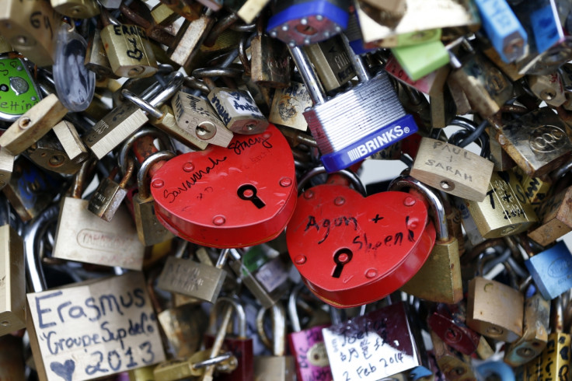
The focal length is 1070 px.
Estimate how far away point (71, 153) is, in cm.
48.6
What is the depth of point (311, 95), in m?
0.47
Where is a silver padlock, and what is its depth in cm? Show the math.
Pixel: (353, 115)
Opposite edges: (291, 53), (390, 145)
Size in pixels = √((390 - 291)² + (145 - 53)²) = 135 px
True size ≈ 5.9 cm
Distance from the camera = focal length × true size / size in pixels = 1070 × 5.9 / 135 = 46.8 cm
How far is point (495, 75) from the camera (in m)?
0.45
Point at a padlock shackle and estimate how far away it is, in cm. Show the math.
Pixel: (33, 248)
Opposite edges: (30, 291), (47, 207)
Size in pixels = √((47 - 30)² + (291 - 207)²) = 86 px
True size ≈ 4.3 cm
Distance from the camera = focal length × true size / size in pixels = 1070 × 4.3 / 86 = 53.5 cm
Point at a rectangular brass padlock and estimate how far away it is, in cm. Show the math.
Pixel: (97, 237)
Opposite edges: (57, 223), (143, 253)
Size in pixels = √((143 - 57)² + (253 - 223)²) = 91 px
True size ≈ 4.4 cm
Distance from the camera = focal length × true size / size in pixels = 1070 × 4.4 / 91 = 51.7 cm
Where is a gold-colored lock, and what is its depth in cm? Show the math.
Pixel: (441, 253)
Opposite edges: (416, 180), (444, 302)
Size in pixels = √((444 - 416)² + (302 - 180)²) = 125 px
True size ≈ 5.8 cm
Distance from the camera = focal length × true size / size in pixels = 1070 × 5.8 / 125 = 49.6 cm
